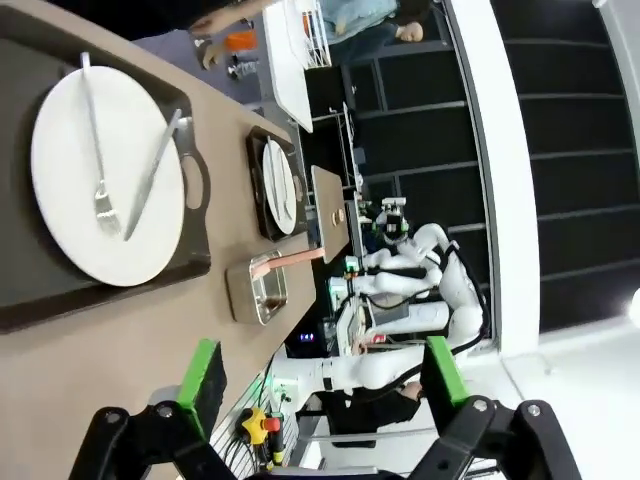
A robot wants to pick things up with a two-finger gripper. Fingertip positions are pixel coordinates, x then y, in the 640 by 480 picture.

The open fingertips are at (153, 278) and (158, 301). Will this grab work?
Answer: No

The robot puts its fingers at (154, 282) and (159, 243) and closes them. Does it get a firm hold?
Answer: No

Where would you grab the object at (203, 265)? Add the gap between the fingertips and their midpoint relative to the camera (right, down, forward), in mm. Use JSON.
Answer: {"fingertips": [[184, 264], [188, 284]], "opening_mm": 29, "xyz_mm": [-191, 41, 498]}

